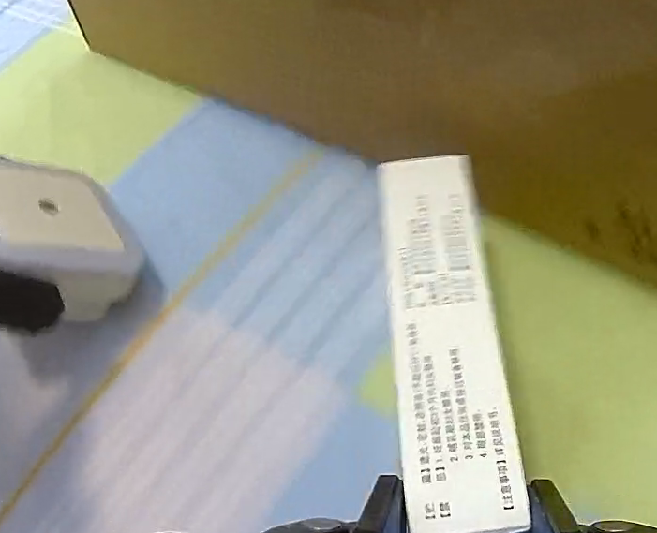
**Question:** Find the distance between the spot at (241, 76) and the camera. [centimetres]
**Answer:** The spot at (241, 76) sits about 27.9 centimetres away.

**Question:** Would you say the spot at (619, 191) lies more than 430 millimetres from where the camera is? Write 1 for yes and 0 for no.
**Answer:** 0

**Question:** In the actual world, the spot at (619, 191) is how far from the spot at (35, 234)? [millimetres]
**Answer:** roughly 182 millimetres

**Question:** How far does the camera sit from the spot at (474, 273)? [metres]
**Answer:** Estimated at 0.151 metres.

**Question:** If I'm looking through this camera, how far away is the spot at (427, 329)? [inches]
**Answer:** Approximately 5.6 inches.

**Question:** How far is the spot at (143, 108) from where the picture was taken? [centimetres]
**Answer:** Depth: 31.4 centimetres.

